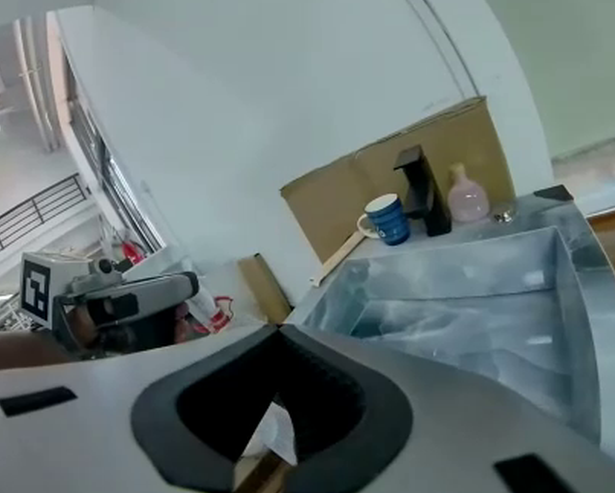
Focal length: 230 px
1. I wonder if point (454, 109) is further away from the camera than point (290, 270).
no
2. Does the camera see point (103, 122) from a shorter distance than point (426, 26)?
no
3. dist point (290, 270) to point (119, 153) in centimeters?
193.2
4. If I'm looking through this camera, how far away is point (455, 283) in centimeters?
42.2
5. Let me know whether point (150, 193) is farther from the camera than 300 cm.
no
